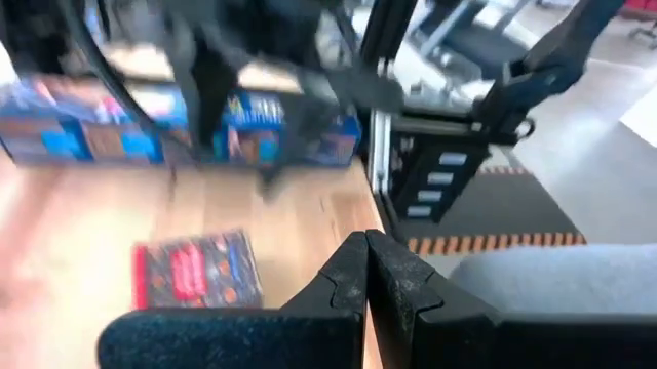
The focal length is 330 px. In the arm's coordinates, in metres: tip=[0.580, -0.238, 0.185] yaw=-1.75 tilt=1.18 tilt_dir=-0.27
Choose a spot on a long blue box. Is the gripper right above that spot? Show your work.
Long blue box: at (176, 113)
Spot straight below the gripper: below the image
Error right in the image ≈ -0.140 m
Error up in the image ≈ 0.219 m
Image right, in the arm's axes = (cos(yaw), sin(yaw)) = (cos(-1.75), sin(-1.75)) = (-0.178, -0.984)
Image up, in the arm's axes = (-sin(yaw), cos(yaw)) = (0.984, -0.178)
Move = error right * image right + error up * image up = -0.140 * (-0.178, -0.984) + 0.219 * (0.984, -0.178) = (0.240, 0.099) m
New position = tip + move = (0.580, -0.238) + (0.240, 0.099) = (0.820, -0.139) m
Distance to move = sqrt(0.240^2 + 0.099^2) = 0.260 m
Lined up (within 0.02 m)? 0.260 >= 0.02, so no
